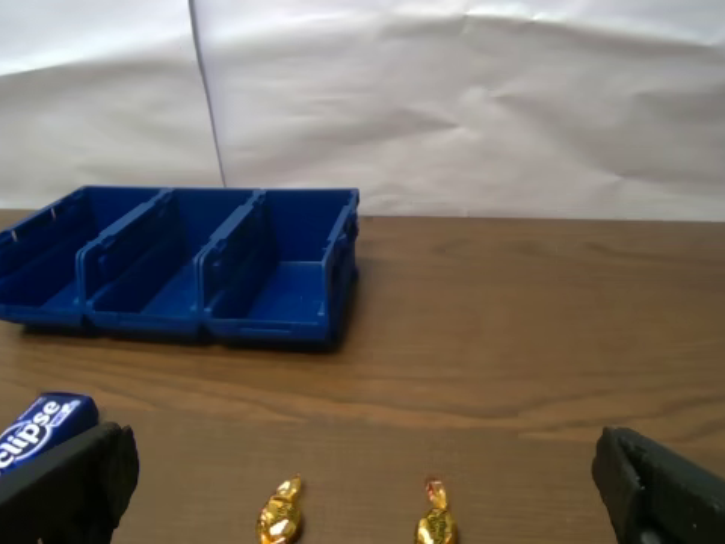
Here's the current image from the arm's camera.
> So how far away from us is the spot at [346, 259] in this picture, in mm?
roughly 432 mm
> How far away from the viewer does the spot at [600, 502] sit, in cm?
roughly 27 cm
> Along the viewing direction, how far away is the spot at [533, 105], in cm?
roughly 52 cm
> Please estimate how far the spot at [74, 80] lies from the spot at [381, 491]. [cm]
roughly 58 cm
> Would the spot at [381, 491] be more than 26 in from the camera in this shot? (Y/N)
N
